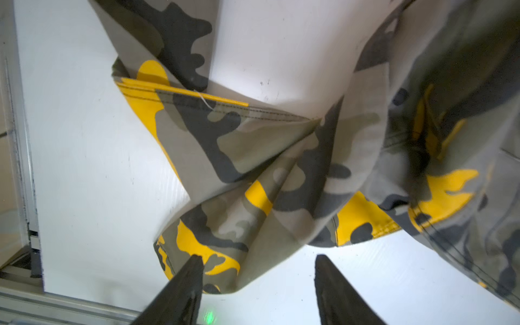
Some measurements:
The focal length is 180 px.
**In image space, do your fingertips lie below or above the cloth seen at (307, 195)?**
below

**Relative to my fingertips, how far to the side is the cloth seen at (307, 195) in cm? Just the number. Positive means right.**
+3.9

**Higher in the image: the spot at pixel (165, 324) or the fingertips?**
the fingertips

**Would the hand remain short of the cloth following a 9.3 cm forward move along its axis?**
no

